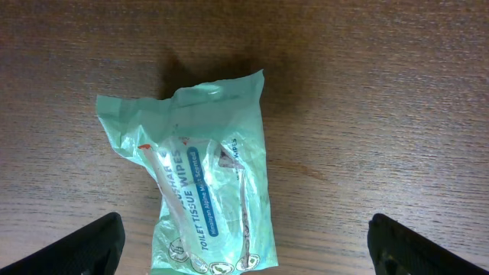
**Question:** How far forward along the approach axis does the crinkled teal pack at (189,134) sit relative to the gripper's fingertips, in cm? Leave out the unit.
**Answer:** 1.6

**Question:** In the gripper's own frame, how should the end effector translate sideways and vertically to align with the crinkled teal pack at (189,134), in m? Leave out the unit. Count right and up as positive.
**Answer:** (-0.021, 0.032)

